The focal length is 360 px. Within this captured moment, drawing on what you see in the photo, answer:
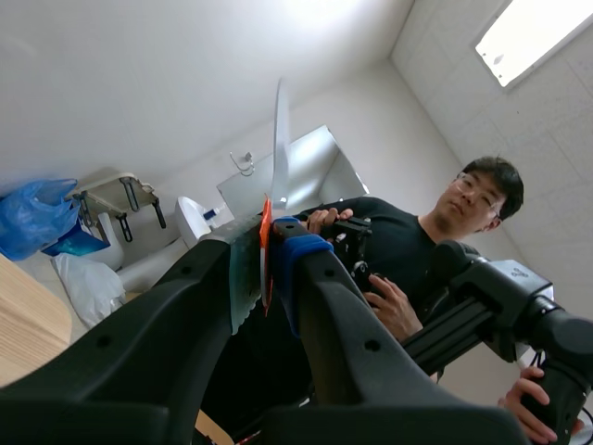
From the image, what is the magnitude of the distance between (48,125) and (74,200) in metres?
0.514

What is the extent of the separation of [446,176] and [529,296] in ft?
6.443

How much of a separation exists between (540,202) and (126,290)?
2455 mm

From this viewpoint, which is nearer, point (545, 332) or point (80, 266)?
point (545, 332)

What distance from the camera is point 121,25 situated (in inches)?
47.08

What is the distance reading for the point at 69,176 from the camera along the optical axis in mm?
1818

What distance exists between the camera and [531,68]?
1547mm

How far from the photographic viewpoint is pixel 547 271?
2119 millimetres

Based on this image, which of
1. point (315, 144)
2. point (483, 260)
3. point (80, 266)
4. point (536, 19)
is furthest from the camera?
point (315, 144)

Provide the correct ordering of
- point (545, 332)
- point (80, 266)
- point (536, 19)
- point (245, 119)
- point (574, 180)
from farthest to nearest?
1. point (245, 119)
2. point (80, 266)
3. point (574, 180)
4. point (536, 19)
5. point (545, 332)

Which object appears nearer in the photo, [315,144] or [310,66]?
[310,66]

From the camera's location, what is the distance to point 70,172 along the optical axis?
1799 millimetres

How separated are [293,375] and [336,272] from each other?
3.032 ft

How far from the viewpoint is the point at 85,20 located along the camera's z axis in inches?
44.04

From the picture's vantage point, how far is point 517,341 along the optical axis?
0.657 metres

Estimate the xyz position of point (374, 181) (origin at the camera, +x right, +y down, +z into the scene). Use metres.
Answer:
(0.492, -0.265, 2.467)

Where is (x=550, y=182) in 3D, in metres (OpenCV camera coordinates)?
(1.227, -0.188, 1.768)

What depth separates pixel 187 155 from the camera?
2288 mm

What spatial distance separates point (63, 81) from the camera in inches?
50.37

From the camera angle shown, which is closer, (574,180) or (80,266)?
(574,180)

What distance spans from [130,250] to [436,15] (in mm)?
2327

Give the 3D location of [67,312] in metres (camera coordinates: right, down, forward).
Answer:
(-0.371, 0.146, 0.565)

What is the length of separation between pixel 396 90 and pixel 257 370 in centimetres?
218.1
